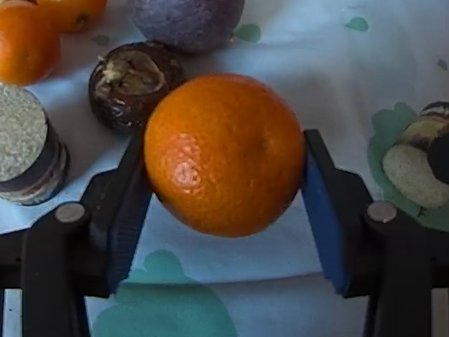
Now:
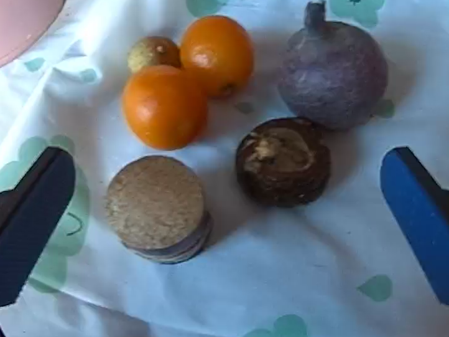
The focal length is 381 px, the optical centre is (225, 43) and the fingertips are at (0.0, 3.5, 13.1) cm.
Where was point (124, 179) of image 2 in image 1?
out of view
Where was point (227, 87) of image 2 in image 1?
[81, 19]
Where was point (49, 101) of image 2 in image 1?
out of view
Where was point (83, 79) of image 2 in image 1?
out of view
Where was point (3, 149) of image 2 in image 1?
out of view
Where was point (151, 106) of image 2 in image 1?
out of view
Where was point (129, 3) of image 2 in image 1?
out of view
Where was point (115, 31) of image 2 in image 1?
out of view
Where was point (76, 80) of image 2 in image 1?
out of view
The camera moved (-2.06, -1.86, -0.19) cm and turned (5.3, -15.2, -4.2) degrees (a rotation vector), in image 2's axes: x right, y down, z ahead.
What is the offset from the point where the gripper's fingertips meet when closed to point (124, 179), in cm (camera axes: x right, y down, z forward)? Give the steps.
Same point in image 1: out of view, so can't triangulate
Estimated depth ≈ 12.2 cm
Right of the camera ≈ -3.5 cm
Down from the camera ≈ 4.7 cm
From the fingertips = (right, down, depth) - fingertips = (-3.5, 4.7, 12.2) - (0.0, 3.5, 13.1) = (-3.5, 1.2, -0.9) cm
Would the fingertips close on that exact spot? maybe
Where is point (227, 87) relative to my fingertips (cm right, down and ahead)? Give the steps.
Same point in image 1: (81, 19)
Lens distortion: too large to triangulate
Estimated depth ≈ 17.6 cm
Right of the camera = (x - centre x) * depth / focal length = (227 - 225) * 17.6 / 381 = 0.1 cm
Down from the camera = (y - centre y) * depth / focal length = (87 - 43) * 17.6 / 381 = 2.0 cm
From the fingertips = (right, down, depth) - fingertips = (0.1, 2.0, 17.6) - (0.0, 3.5, 13.1) = (0.1, -1.5, 4.5) cm
Would the fingertips close on that exact spot? no
